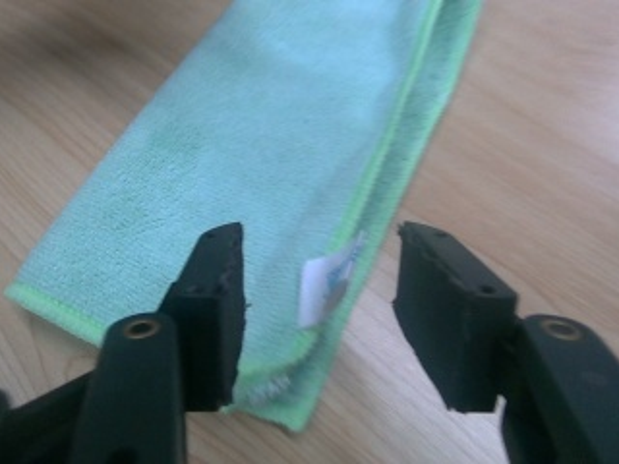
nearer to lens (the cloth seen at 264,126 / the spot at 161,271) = The spot at 161,271
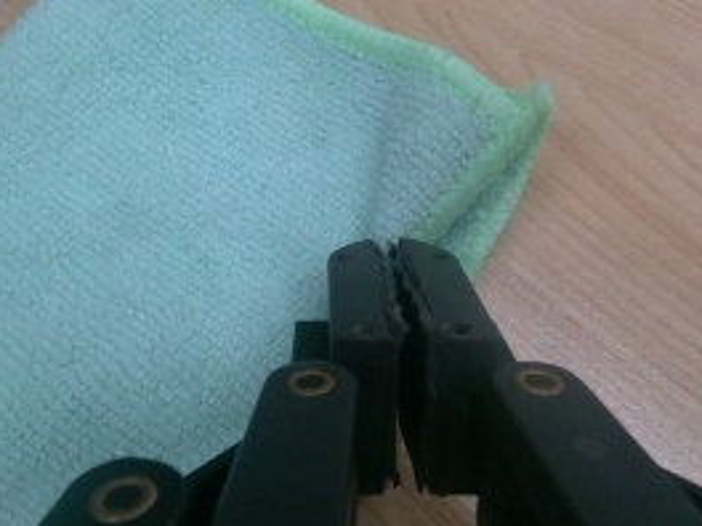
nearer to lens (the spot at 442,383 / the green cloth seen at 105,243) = The spot at 442,383
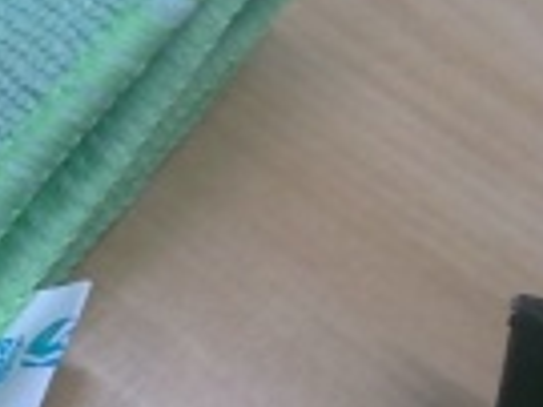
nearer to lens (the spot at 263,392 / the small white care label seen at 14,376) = The small white care label seen at 14,376
